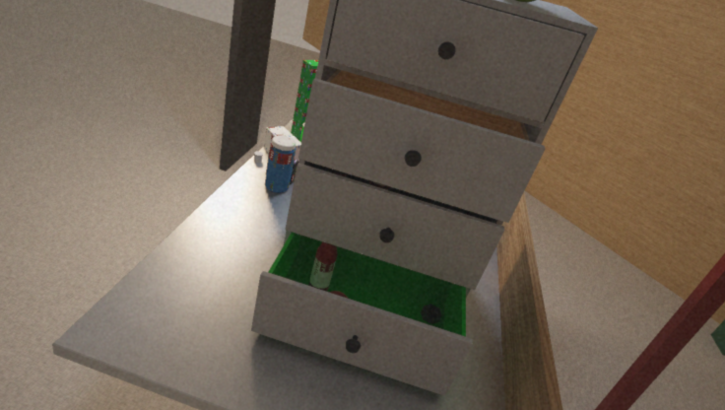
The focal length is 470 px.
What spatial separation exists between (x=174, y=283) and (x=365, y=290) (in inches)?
16.33

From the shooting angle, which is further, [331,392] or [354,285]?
[354,285]

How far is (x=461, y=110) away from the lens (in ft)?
3.332

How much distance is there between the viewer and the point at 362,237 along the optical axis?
2.955 feet

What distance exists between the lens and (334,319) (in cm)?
84.2

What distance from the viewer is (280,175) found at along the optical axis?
1325mm

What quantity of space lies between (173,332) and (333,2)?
655 mm

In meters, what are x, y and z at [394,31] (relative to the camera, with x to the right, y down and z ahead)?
(0.052, -0.287, 0.789)

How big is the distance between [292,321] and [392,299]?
11.34 inches

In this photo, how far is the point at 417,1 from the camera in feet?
2.498

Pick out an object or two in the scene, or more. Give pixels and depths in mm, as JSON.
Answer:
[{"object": "nut", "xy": [433, 315], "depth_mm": 1029}, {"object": "jar", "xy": [280, 164], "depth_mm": 1305}, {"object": "bottle", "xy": [323, 266], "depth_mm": 990}]

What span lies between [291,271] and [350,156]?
1.207ft

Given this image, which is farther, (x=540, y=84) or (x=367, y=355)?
(x=367, y=355)

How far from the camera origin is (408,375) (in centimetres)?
87.3

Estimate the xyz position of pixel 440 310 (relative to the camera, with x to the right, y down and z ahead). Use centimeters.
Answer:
(17.8, 24.2, 108.0)

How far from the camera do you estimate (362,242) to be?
90.7cm

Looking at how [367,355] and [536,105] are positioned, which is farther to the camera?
[367,355]

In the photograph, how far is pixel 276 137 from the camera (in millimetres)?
1312
